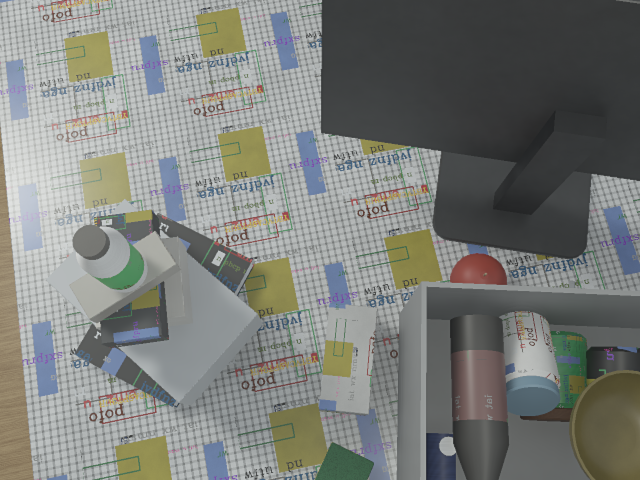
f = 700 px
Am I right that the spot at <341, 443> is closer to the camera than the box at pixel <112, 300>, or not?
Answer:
No.
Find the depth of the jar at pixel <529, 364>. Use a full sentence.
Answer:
The jar at pixel <529, 364> has a depth from the camera of 79 cm.
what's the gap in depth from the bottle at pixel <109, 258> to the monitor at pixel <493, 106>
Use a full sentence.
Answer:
The distance from the camera to the monitor at pixel <493, 106> minus the distance to the bottle at pixel <109, 258> comes out to 12 cm.
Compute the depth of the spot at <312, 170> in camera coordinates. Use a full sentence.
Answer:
Seen from the camera, the spot at <312, 170> lies at a depth of 103 cm.
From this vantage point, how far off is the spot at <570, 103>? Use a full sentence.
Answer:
In camera coordinates, the spot at <570, 103> has a depth of 74 cm.
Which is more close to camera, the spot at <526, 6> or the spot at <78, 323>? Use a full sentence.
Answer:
In this photo, of the spot at <526, 6> and the spot at <78, 323>, the one closer to the camera is the spot at <526, 6>.
